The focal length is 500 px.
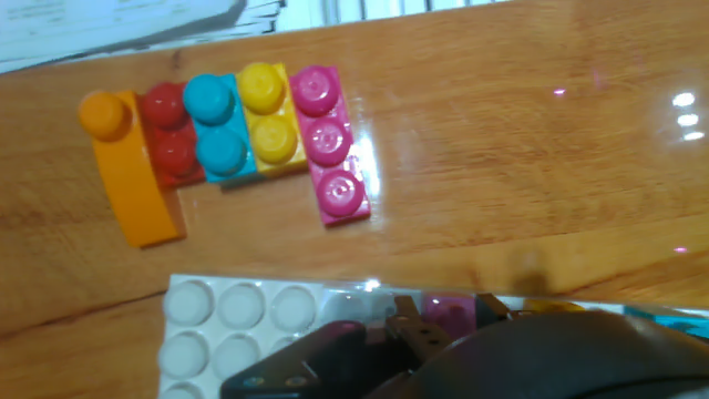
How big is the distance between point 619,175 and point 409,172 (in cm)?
14.4

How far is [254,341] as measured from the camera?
307 mm

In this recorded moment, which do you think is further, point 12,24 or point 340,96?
point 12,24

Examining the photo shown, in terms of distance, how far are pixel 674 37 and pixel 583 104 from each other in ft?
0.262

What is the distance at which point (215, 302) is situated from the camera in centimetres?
31.0

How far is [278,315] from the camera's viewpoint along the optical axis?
0.305m

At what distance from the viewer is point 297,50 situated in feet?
1.146

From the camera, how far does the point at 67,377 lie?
335 millimetres

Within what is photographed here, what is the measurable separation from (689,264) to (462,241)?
0.155 m

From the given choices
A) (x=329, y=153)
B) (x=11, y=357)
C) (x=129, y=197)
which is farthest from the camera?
(x=11, y=357)

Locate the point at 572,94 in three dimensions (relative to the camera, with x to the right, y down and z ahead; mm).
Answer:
(145, -74, 347)

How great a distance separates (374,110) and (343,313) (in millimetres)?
139

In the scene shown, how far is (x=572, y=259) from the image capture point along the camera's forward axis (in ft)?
1.124

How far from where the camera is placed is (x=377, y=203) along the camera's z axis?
34.4 cm

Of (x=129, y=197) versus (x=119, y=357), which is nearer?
(x=129, y=197)

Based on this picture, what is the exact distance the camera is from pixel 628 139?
1.133ft

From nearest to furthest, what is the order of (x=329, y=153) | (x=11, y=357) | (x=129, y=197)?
1. (x=329, y=153)
2. (x=129, y=197)
3. (x=11, y=357)

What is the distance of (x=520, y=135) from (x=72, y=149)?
12.07 inches

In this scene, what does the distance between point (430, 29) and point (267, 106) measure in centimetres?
13.3

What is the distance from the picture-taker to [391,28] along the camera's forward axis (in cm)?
35.0

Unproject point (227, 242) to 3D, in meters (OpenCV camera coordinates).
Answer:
(-0.091, 0.027, 0.342)

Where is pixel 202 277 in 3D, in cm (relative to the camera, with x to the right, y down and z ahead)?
(-10.0, 4.7, 31.4)

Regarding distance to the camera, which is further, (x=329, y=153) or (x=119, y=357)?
(x=119, y=357)
